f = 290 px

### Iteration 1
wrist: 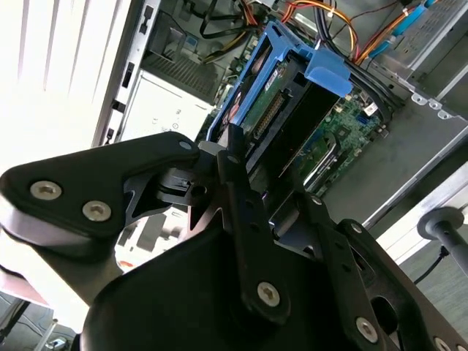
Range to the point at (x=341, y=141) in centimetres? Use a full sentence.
Looking through the camera, the point at (x=341, y=141) is about 46.3 cm away.

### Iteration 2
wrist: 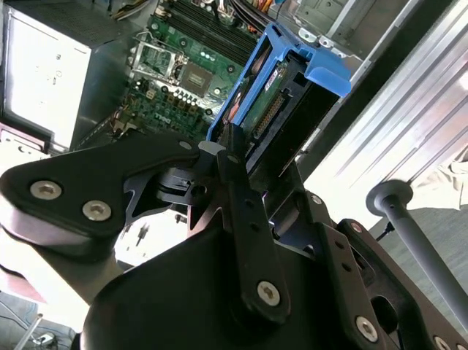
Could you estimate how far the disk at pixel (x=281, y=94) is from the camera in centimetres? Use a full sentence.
The disk at pixel (x=281, y=94) has a depth from the camera of 13.0 cm.
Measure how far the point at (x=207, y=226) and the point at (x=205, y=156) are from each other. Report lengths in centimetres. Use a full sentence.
The point at (x=207, y=226) and the point at (x=205, y=156) sit about 3.3 cm from each other.
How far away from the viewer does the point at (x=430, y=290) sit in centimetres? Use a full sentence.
The picture puts the point at (x=430, y=290) at a depth of 201.8 cm.
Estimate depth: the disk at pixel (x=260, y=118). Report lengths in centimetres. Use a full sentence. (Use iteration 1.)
In camera coordinates, the disk at pixel (x=260, y=118) has a depth of 14.0 cm.
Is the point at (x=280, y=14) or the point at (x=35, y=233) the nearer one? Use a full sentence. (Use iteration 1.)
Comparing how far the point at (x=280, y=14) and the point at (x=35, y=233) are from the camera, the nearer is the point at (x=35, y=233).
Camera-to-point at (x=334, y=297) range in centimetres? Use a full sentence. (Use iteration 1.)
From where the picture was taken, the point at (x=334, y=297) is about 7.3 cm away.
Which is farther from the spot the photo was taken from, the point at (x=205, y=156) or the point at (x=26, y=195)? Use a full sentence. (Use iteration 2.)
Measured from the camera, the farther of the point at (x=205, y=156) and the point at (x=26, y=195) is the point at (x=205, y=156).
